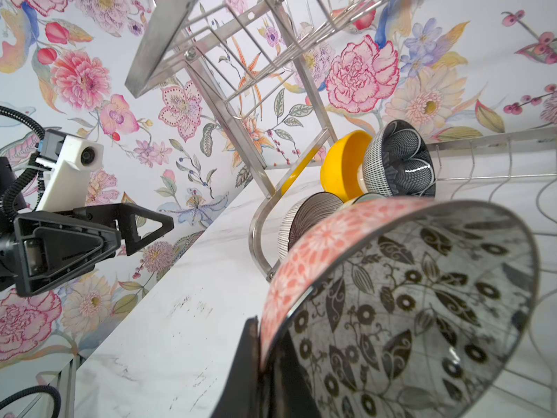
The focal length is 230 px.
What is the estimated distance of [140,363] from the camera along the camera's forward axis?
1.432 ft

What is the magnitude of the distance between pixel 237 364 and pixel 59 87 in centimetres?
73.6

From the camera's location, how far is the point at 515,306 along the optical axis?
110 mm

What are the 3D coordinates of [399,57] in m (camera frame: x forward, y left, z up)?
(0.416, -0.211, 0.251)

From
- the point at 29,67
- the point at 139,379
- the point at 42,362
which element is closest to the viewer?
the point at 139,379

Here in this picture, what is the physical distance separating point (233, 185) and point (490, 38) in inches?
27.40

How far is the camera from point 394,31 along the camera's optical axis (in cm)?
39.4

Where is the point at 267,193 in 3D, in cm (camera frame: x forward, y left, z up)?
(30.4, 1.5, 1.9)

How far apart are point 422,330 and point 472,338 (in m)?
0.020

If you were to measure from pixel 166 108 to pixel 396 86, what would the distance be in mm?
601

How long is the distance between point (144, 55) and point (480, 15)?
0.442 metres

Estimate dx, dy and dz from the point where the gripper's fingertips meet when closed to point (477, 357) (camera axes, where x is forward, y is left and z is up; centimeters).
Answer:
(2.7, -10.4, -2.1)

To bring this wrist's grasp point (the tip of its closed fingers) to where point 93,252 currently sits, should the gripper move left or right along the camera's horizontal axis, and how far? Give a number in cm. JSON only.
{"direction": "left", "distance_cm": 15.6}

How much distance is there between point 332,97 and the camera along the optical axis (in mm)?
539

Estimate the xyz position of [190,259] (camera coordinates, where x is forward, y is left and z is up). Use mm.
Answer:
(628, 244, -127)

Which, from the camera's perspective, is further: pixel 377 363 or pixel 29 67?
pixel 29 67

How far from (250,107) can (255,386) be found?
0.748 meters

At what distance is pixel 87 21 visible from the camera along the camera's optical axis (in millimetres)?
523

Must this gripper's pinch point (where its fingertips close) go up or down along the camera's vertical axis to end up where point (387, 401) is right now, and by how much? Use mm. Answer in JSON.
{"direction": "down", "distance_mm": 45}

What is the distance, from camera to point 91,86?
54.3 cm

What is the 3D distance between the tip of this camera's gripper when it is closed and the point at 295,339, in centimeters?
2.9

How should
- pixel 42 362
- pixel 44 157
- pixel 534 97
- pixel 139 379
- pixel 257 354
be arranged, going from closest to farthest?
1. pixel 257 354
2. pixel 44 157
3. pixel 534 97
4. pixel 139 379
5. pixel 42 362

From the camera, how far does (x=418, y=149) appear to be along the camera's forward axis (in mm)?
326

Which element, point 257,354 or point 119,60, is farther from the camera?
point 119,60

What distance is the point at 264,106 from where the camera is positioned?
2.242ft

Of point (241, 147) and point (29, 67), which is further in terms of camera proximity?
point (29, 67)

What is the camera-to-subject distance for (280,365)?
7.1 cm
